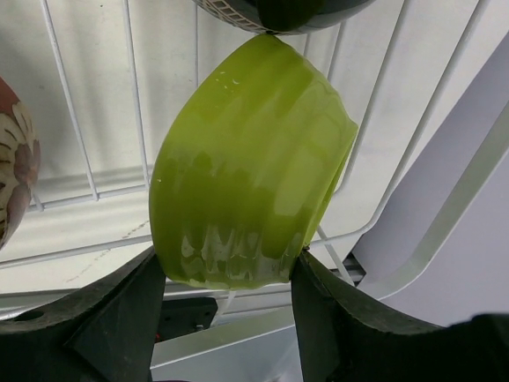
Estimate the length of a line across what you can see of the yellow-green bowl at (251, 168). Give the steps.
Real size: about 9.3 cm
Edge pixels: (190, 285), (303, 57)
Size in the image = sqrt((303 - 190)^2 + (285 - 57)^2) = 254 px
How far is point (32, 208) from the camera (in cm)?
19.6
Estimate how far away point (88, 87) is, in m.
0.176
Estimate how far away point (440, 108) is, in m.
0.275
